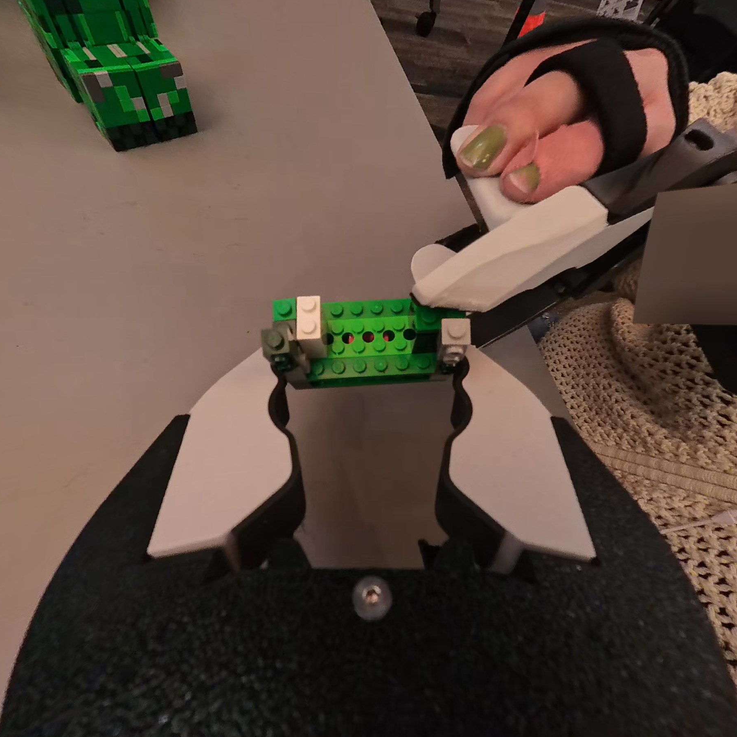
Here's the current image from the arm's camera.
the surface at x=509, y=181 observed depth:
9.8 cm
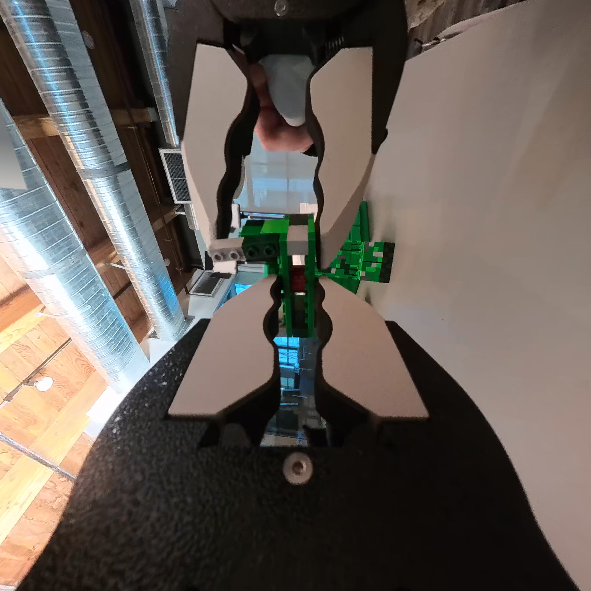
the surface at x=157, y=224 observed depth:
347.2 cm
